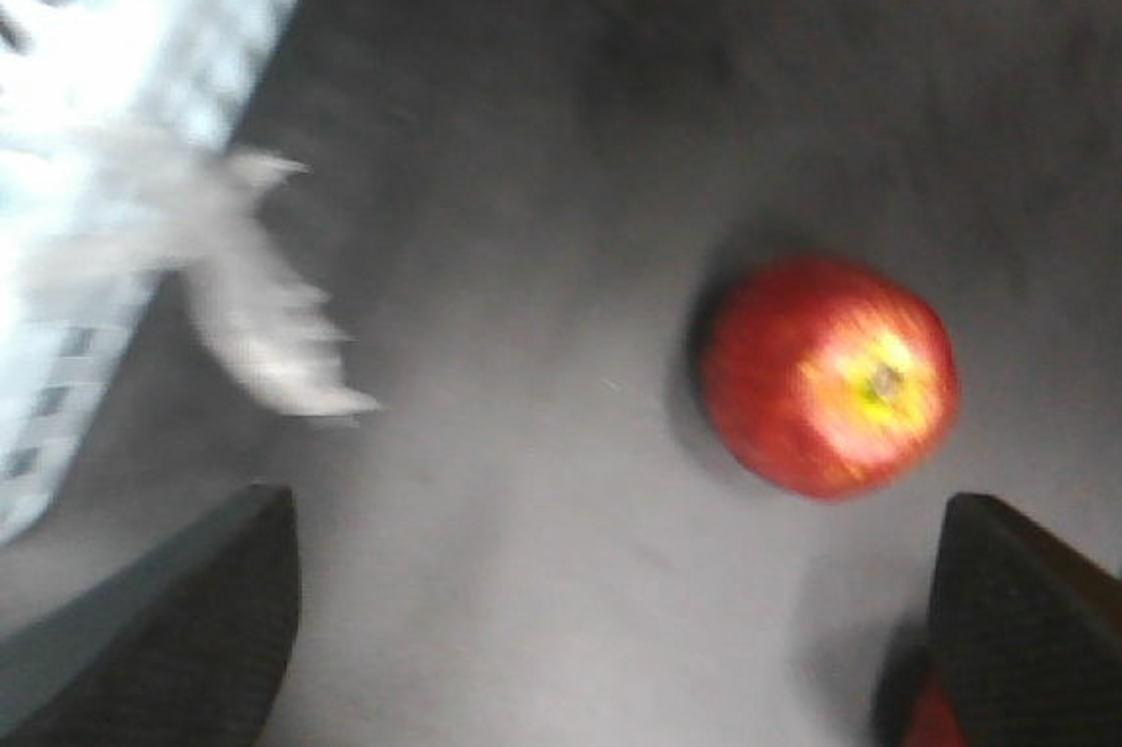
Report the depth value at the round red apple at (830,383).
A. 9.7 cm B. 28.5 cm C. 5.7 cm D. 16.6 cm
B.
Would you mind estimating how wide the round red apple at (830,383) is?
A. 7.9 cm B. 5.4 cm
A.
